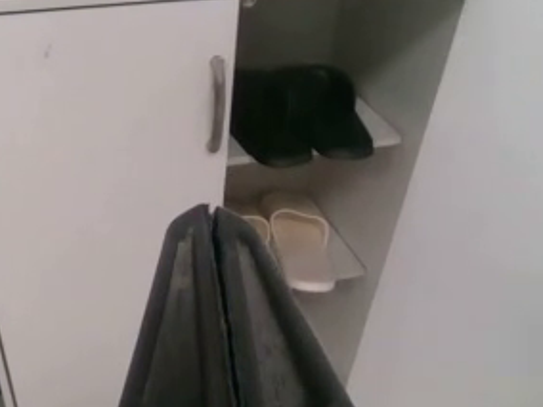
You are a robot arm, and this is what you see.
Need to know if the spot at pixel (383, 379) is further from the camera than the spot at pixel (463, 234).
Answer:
yes
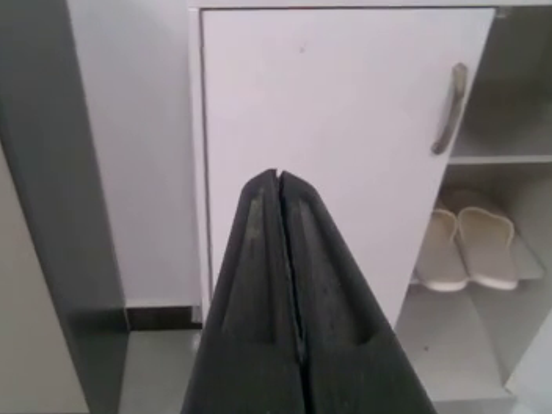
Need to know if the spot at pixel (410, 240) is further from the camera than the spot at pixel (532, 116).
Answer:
no
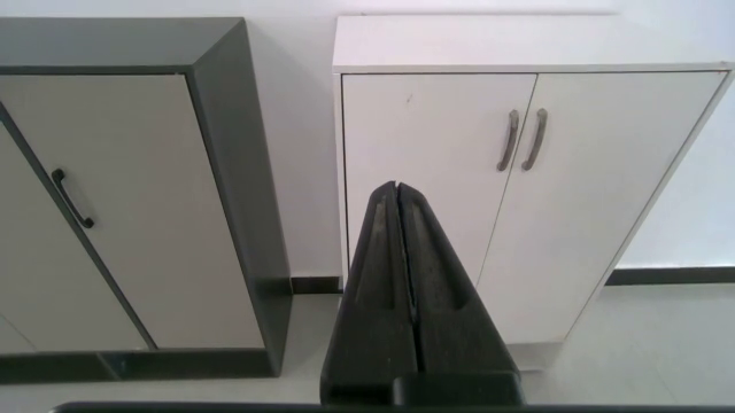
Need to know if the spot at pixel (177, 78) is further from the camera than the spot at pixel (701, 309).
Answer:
no
